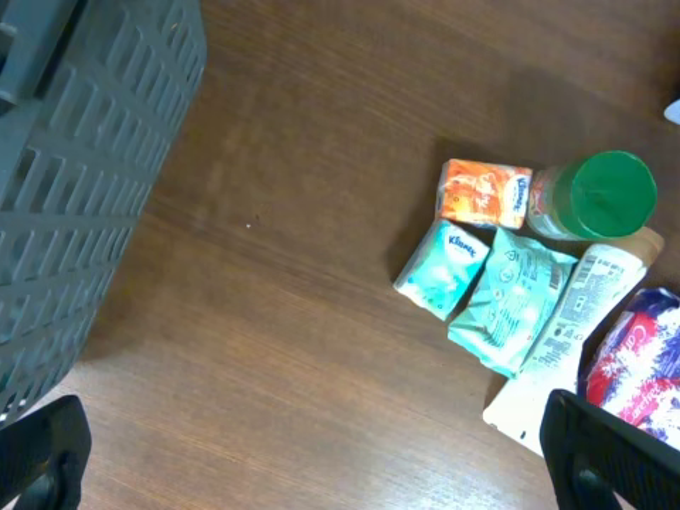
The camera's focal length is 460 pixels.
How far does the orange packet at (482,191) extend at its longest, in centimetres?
7.7cm.
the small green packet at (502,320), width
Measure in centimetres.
6.3cm.
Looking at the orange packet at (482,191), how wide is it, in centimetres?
5.4cm.
